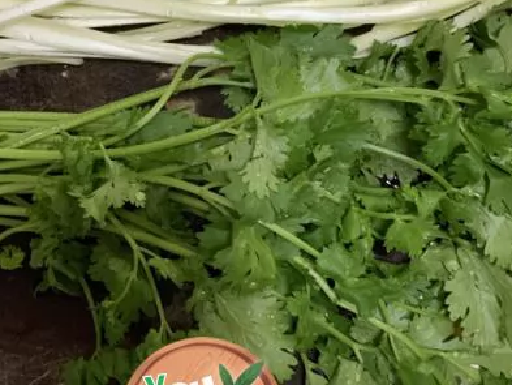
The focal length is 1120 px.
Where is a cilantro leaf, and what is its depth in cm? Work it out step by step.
Pixel: (249, 324)
Edge pixels: (196, 290), (295, 358)
Span in the image = sqrt((295 - 196)**2 + (358 - 290)**2) = 120 px
Physical span ~ 4.3 cm
Distance = focal length * physical span / span in the image = 1120 * 4.3 / 120 = 40.1 cm
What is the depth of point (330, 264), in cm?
39.5
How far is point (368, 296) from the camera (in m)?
0.395
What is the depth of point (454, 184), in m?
0.408
